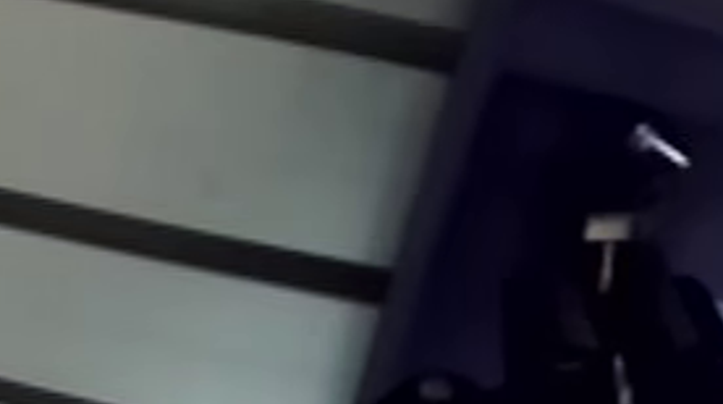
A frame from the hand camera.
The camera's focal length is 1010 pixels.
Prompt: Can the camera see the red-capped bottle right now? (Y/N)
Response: N.

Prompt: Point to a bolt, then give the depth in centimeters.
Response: (609, 237), 16.5 centimetres

